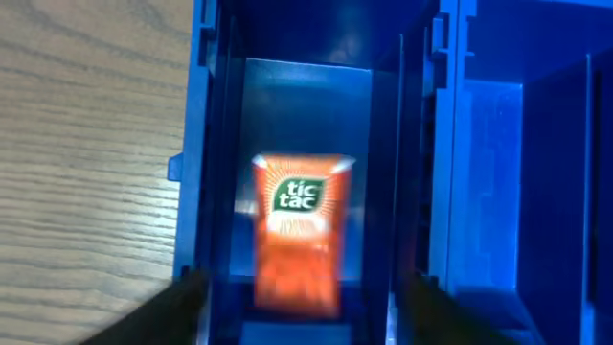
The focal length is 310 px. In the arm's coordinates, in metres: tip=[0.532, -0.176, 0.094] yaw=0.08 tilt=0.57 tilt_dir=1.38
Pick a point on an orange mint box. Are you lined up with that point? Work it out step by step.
Orange mint box: at (299, 236)
Where the gripper would land: (288, 256)
Offset right in the picture ≈ 0.005 m
Offset up in the picture ≈ 0.010 m
Picture right, in the arm's axes = (cos(yaw), sin(yaw)) = (cos(0.08), sin(0.08)) = (0.997, 0.080)
Picture up, in the arm's axes = (-sin(yaw), cos(yaw)) = (-0.080, 0.997)
Move = offset right × picture right + offset up × picture up = 0.005 × (0.997, 0.080) + 0.010 × (-0.080, 0.997) = (0.004, 0.010) m
Target = tip + move = (0.532, -0.176) + (0.004, 0.010) = (0.536, -0.166) m
Length of the move = √(0.004² + 0.010²) = 0.011 m
Lined up (within 0.02 m)? 0.011 < 0.02, so yes
